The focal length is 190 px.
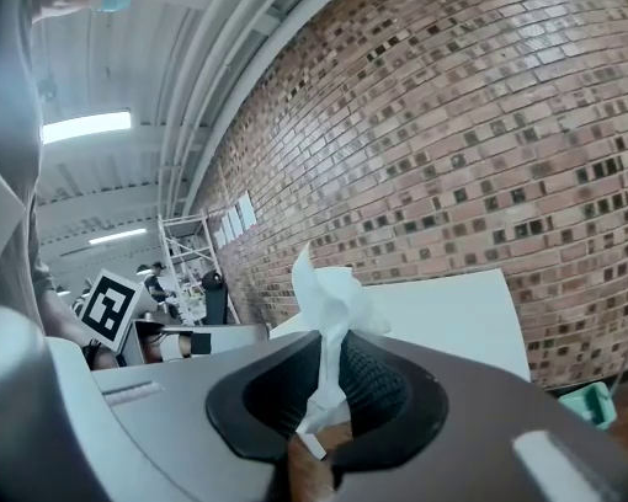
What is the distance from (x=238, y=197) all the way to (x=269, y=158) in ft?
1.989

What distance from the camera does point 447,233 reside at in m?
0.596

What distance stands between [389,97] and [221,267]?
264.7 cm

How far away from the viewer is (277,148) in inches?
44.15

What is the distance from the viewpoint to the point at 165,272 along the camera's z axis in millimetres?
2587

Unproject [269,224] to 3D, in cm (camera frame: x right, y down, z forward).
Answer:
(-34.2, -19.9, 138.7)

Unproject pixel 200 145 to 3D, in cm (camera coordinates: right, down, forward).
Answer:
(-148.2, -131.8, 199.3)

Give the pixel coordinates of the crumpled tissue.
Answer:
(330, 305)

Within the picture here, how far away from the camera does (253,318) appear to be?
2.131m

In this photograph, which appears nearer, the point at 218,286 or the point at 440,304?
the point at 440,304

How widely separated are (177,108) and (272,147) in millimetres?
1203

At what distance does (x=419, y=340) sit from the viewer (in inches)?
15.08

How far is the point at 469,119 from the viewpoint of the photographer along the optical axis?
1.393ft

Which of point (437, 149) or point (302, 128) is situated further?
point (302, 128)

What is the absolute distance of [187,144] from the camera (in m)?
1.726

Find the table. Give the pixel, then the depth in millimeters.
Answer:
[452, 311], 420 millimeters

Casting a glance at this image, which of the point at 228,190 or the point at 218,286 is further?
the point at 228,190

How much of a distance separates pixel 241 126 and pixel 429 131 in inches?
58.87

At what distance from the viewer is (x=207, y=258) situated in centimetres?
263.2
